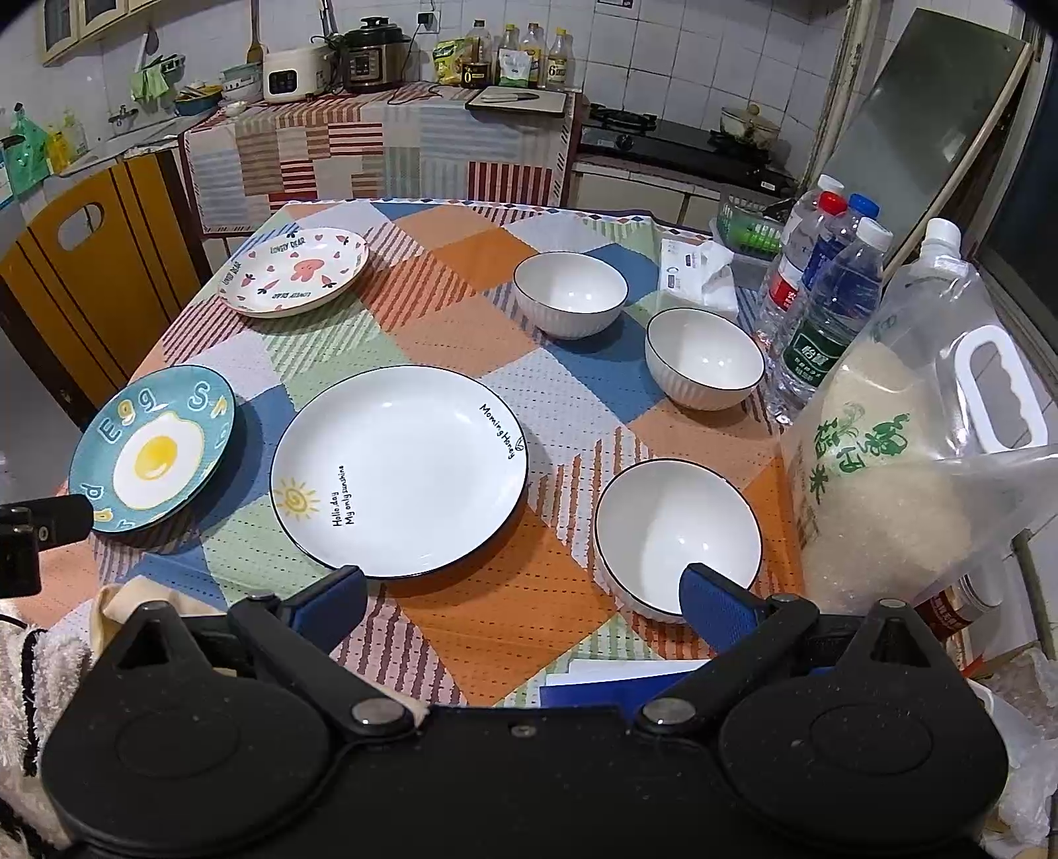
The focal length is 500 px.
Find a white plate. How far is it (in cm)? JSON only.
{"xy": [402, 466], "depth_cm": 39.6}
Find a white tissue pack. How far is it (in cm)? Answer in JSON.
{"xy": [695, 275], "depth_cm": 52.3}
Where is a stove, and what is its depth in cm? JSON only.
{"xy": [714, 156], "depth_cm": 124.1}
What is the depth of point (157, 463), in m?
0.38
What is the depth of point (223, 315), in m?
0.53
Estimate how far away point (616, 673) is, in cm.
30.8
